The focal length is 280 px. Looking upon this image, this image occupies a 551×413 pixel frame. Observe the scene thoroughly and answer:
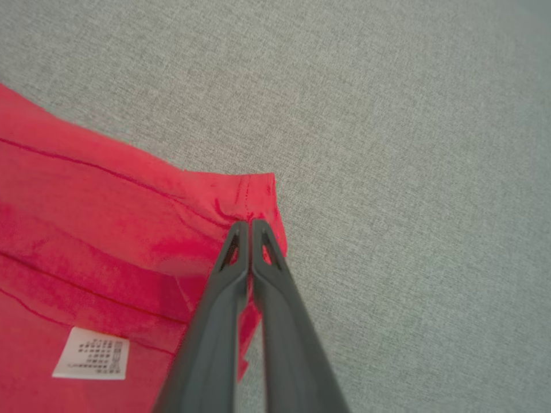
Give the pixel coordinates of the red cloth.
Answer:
(15, 246)

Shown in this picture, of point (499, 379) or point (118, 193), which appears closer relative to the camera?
point (118, 193)

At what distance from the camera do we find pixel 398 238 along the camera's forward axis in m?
0.19

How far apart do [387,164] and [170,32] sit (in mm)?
155

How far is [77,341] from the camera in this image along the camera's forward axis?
116mm

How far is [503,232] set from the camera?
21.7cm

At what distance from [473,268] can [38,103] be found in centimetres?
28.1

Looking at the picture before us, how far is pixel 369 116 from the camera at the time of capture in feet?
0.63

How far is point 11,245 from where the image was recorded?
0.12 meters

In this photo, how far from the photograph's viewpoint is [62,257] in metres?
0.12

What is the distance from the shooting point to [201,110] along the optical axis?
0.16 meters

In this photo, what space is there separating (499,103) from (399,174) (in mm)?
120

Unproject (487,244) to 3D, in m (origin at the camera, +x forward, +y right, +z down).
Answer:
(0.210, 0.144, 0.026)

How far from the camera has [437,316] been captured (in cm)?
19.0

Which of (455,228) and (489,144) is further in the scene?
(489,144)

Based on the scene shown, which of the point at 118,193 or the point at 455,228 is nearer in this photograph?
the point at 118,193

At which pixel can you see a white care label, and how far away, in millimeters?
(92,361), 108 millimeters

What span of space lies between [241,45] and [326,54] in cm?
5.7

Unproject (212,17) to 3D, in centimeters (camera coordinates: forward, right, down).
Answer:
(16.6, -3.8, -11.5)
